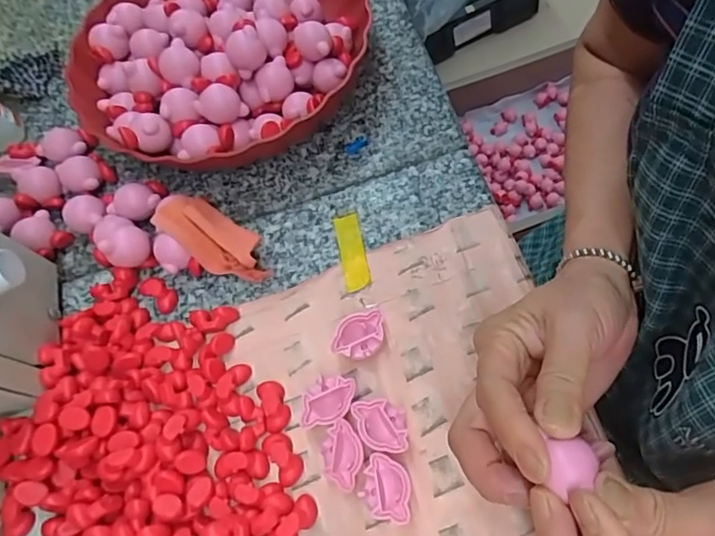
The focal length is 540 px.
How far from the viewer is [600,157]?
0.341 meters

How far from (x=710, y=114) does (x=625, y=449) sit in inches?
10.22

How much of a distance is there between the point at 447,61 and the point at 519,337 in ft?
4.252

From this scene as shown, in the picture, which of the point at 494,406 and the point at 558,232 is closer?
the point at 494,406

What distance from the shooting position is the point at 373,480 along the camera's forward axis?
1.010ft

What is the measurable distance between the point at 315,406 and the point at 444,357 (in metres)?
0.083

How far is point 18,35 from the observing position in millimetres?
601

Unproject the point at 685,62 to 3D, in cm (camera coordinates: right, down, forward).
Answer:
(14.4, -9.0, 21.7)

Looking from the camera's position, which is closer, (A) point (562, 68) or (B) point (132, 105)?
(B) point (132, 105)

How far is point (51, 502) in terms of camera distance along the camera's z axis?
33.6 cm

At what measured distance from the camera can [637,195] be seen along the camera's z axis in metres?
0.268

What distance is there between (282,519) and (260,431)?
52 mm

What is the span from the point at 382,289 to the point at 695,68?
0.223m

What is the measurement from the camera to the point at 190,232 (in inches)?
15.72

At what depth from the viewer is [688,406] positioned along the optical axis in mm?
246

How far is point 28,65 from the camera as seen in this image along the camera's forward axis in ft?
1.788

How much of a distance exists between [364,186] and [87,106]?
0.234 meters

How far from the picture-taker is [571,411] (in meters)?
0.235

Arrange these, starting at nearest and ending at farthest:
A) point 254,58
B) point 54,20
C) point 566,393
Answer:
point 566,393 < point 254,58 < point 54,20

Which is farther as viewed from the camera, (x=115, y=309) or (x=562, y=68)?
(x=562, y=68)

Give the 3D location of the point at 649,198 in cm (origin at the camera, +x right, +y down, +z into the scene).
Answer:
(14.8, -3.5, 25.5)

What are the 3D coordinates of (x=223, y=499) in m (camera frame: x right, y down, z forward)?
(-0.073, 0.131, 0.326)

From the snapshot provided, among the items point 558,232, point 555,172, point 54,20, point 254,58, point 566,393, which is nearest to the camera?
point 566,393
